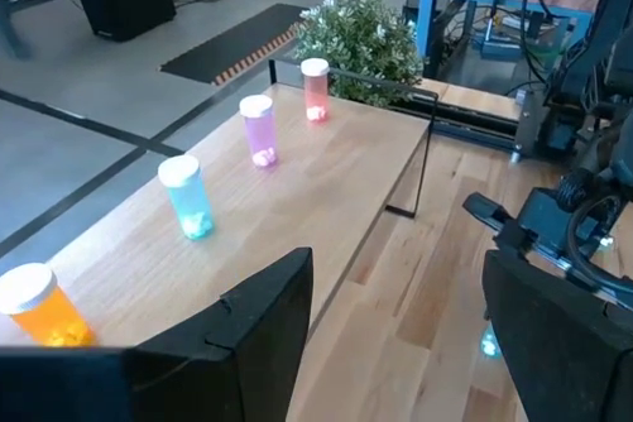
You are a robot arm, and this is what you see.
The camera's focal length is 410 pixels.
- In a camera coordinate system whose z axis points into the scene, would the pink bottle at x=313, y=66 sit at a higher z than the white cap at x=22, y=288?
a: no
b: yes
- b
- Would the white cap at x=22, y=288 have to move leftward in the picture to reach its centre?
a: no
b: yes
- a
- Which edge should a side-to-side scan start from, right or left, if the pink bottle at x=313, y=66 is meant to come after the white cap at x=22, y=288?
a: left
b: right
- a
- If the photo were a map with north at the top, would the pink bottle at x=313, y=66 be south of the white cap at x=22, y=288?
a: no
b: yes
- a
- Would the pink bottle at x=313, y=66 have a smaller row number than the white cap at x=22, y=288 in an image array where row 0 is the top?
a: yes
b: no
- a
